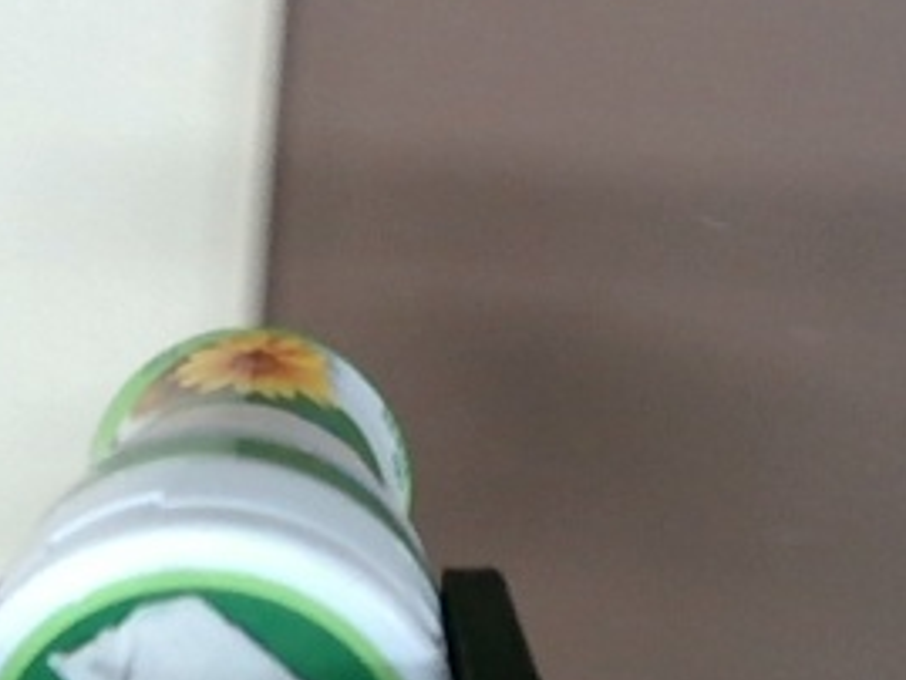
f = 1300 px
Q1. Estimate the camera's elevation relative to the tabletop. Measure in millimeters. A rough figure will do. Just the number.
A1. 369

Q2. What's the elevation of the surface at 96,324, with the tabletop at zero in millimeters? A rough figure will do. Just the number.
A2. 0

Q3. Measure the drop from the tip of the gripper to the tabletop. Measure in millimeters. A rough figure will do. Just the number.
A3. 227

